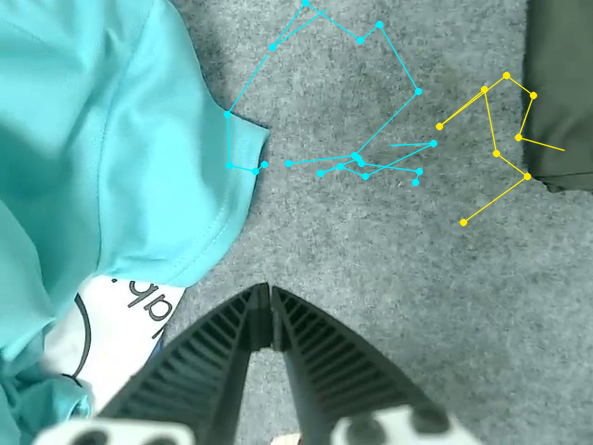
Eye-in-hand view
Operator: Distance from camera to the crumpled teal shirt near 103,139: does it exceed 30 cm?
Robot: No
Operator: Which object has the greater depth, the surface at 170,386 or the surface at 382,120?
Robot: The surface at 382,120
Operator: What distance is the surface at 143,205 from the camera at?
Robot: 20.4 cm
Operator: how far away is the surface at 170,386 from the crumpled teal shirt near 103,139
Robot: 13.9 cm
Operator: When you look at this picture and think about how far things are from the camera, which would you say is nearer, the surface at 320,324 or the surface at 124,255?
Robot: The surface at 320,324
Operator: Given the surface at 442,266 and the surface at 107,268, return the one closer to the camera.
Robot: The surface at 107,268
